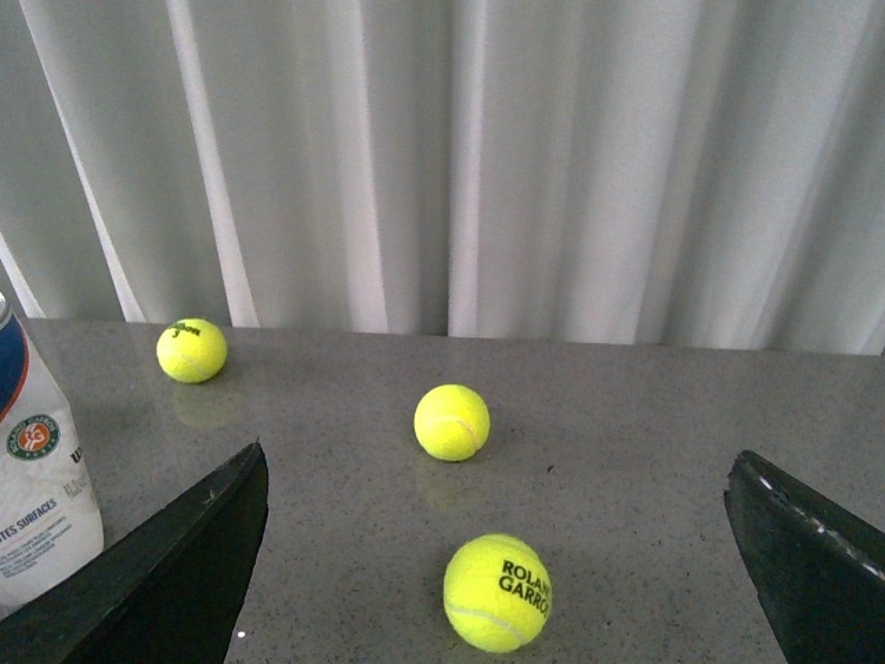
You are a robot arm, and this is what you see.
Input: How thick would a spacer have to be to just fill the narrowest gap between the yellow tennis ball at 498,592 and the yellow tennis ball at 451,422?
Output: Around 0.123 metres.
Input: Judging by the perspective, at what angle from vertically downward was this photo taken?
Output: Around 61°.
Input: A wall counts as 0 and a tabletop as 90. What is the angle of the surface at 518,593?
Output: Around 51°.
